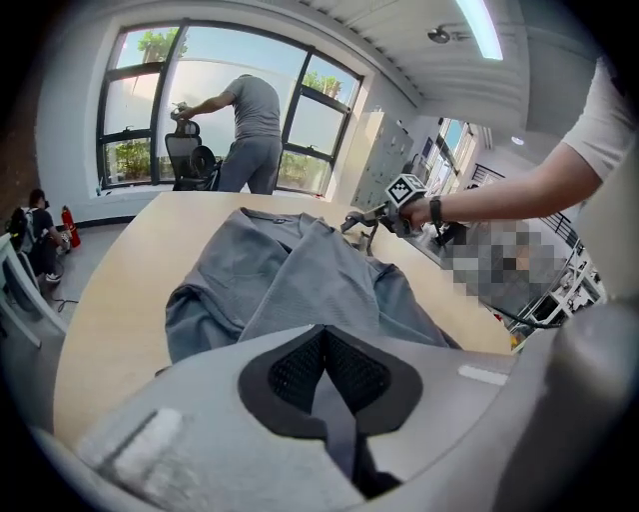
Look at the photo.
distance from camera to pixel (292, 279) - 0.8 ft
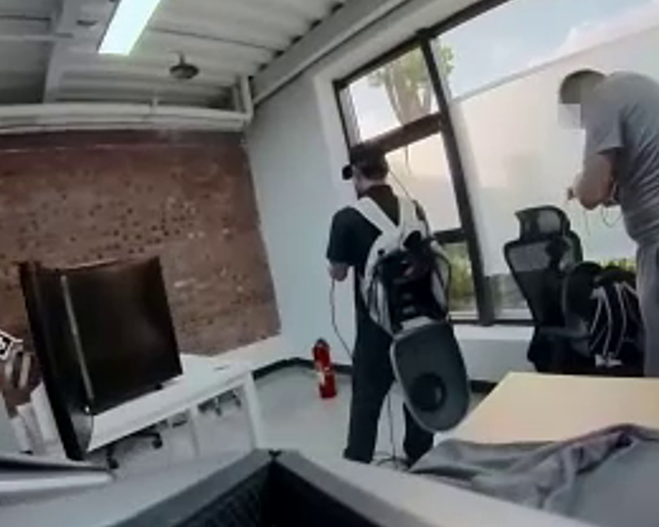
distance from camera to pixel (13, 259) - 7.3 ft
